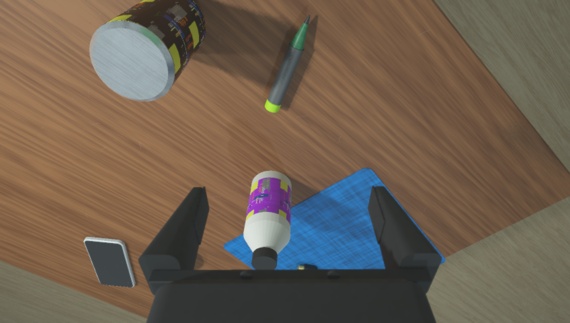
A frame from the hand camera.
Question: If I'm looking through this camera, how far away is point (x=250, y=119)?
(A) 704 millimeters (B) 428 millimeters
Answer: B

Question: From where this photo was taken, how far away is the phone at (x=110, y=261)?
(A) 612 millimeters (B) 153 millimeters (C) 306 millimeters
Answer: A

Question: Let me know the depth of the marker at (x=287, y=69).
(A) 559 millimeters (B) 367 millimeters
Answer: B

